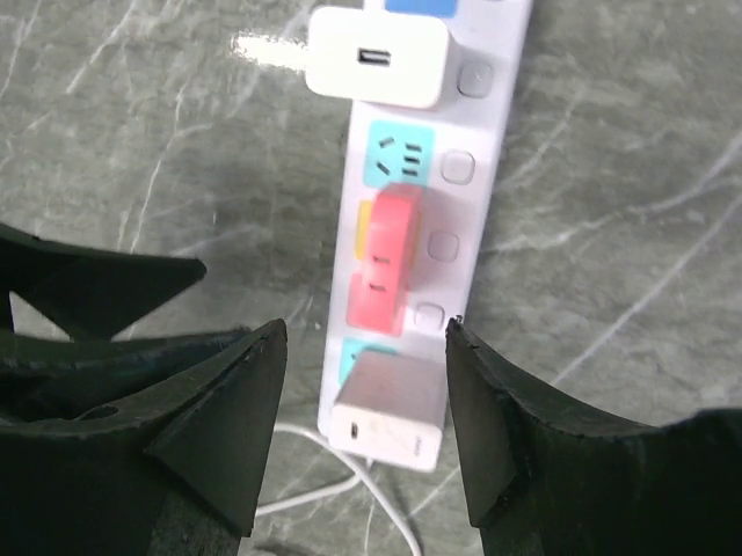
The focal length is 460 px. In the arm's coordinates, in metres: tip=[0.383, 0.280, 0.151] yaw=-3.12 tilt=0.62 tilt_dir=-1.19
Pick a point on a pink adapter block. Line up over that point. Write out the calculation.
Pink adapter block: at (379, 284)
Going straight down, the gripper lands at: (397, 284)
Gap right in the image ~ -0.008 m
Gap up in the image ~ 0.000 m
Image right, in the arm's axes = (cos(yaw), sin(yaw)) = (cos(-3.12), sin(-3.12)) = (-1.000, -0.022)
Image up, in the arm's axes = (-sin(yaw), cos(yaw)) = (0.022, -1.000)
Move = gap right * image right + gap up * image up = -0.008 * (-1.000, -0.022) + 0.000 * (0.022, -1.000) = (0.008, 0.000) m
Goal = tip + move = (0.383, 0.280) + (0.008, 0.000) = (0.391, 0.280) m
Distance to move = sqrt(0.008**2 + 0.000**2) = 0.008 m
Already lined up (within 0.02 m)? 0.008 < 0.02, so yes
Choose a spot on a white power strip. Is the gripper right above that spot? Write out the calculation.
White power strip: at (438, 150)
Going straight down, the gripper lands at: (397, 284)
Gap right in the image ~ 0.009 m
Gap up in the image ~ 0.055 m
Image right, in the arm's axes = (cos(yaw), sin(yaw)) = (cos(-3.12), sin(-3.12)) = (-1.000, -0.022)
Image up, in the arm's axes = (-sin(yaw), cos(yaw)) = (0.022, -1.000)
Move = gap right * image right + gap up * image up = 0.009 * (-1.000, -0.022) + 0.055 * (0.022, -1.000) = (-0.008, -0.055) m
Goal = tip + move = (0.383, 0.280) + (-0.008, -0.055) = (0.375, 0.225) m
Distance to move = sqrt((-0.008)**2 + (-0.055)**2) = 0.056 m
Lined up (within 0.02 m)? 0.056 >= 0.02, so no
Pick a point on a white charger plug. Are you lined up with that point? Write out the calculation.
White charger plug: at (387, 417)
Going straight down, the gripper lands at: (397, 284)
Gap right in the image ~ -0.004 m
Gap up in the image ~ -0.067 m
Image right, in the arm's axes = (cos(yaw), sin(yaw)) = (cos(-3.12), sin(-3.12)) = (-1.000, -0.022)
Image up, in the arm's axes = (-sin(yaw), cos(yaw)) = (0.022, -1.000)
Move = gap right * image right + gap up * image up = -0.004 * (-1.000, -0.022) + (-0.067) * (0.022, -1.000) = (0.003, 0.067) m
Goal = tip + move = (0.383, 0.280) + (0.003, 0.067) = (0.386, 0.347) m
Distance to move = sqrt(0.003**2 + 0.067**2) = 0.067 m
Lined up (within 0.02 m)? 0.067 >= 0.02, so no
